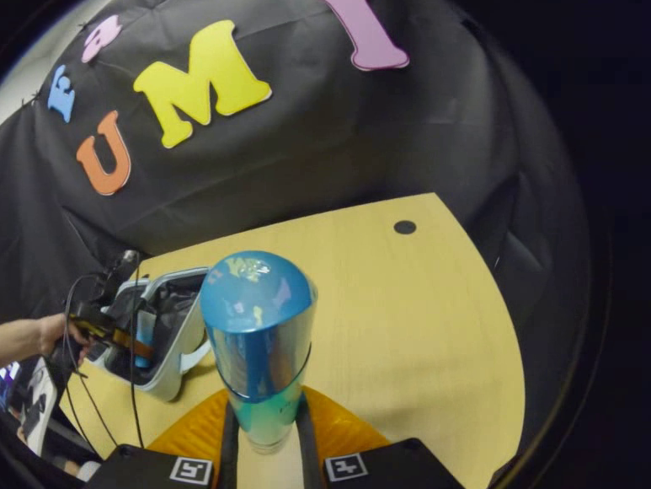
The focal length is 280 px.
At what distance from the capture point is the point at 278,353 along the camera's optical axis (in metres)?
0.074

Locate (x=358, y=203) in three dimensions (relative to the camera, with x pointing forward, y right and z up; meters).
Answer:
(0.742, 0.096, 0.131)

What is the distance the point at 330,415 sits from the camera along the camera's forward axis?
104 millimetres

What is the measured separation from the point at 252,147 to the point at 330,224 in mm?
306

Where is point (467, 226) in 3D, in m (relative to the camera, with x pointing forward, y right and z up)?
(0.794, 0.480, 0.079)

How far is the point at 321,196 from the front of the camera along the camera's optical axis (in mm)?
731

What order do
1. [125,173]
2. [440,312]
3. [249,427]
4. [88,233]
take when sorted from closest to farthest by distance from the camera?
1. [249,427]
2. [440,312]
3. [125,173]
4. [88,233]

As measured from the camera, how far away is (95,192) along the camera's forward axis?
720mm

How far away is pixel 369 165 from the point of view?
67.0 cm

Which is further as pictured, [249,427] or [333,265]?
[333,265]

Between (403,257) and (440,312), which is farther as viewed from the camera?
(403,257)

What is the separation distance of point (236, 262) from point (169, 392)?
0.430 metres

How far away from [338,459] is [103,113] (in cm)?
101.1

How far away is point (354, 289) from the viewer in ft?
1.600

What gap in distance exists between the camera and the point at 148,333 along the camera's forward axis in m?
0.463

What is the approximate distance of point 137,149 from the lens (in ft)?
2.043

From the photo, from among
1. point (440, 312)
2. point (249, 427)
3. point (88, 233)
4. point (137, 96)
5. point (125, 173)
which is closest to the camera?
point (249, 427)

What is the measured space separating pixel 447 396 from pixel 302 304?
0.336 metres

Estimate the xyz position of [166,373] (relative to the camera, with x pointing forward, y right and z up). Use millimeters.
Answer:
(321, -247, -235)

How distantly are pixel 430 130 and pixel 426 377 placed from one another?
0.630 metres

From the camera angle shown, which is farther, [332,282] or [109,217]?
[109,217]

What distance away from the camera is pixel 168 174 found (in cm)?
67.5

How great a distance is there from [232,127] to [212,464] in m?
0.709
